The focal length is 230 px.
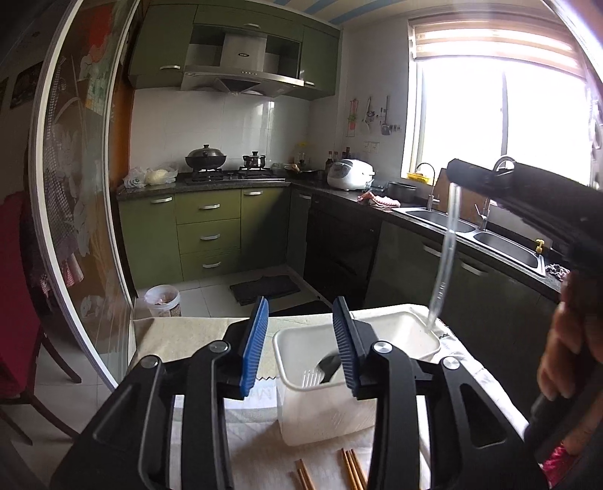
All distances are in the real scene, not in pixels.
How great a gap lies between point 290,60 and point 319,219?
151.1 cm

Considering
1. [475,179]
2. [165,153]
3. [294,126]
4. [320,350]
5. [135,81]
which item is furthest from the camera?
[294,126]

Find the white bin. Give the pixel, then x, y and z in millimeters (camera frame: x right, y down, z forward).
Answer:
(323, 418), at (22, 155, 168)

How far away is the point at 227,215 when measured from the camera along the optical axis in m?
1.587

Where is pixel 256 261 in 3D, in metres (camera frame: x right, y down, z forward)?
(-0.348, 0.118, 1.870)

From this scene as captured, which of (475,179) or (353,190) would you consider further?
(353,190)

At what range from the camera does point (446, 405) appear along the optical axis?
0.159 feet

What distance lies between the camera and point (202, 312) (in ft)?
4.759

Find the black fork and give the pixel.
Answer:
(326, 371)

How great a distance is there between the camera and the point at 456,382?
53 mm

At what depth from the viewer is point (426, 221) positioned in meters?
0.928

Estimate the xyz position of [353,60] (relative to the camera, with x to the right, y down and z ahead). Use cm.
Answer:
(49.9, -172.5, 158.7)

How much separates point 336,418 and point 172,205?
5.002 ft

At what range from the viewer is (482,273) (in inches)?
25.83

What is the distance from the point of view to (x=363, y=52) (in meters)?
1.477

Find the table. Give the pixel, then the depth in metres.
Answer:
[196, 335], 0.361 metres

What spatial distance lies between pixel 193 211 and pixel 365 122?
1518 millimetres

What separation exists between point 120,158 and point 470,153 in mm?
2458

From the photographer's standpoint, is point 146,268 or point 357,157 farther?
point 357,157

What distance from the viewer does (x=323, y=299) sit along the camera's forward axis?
1.624m
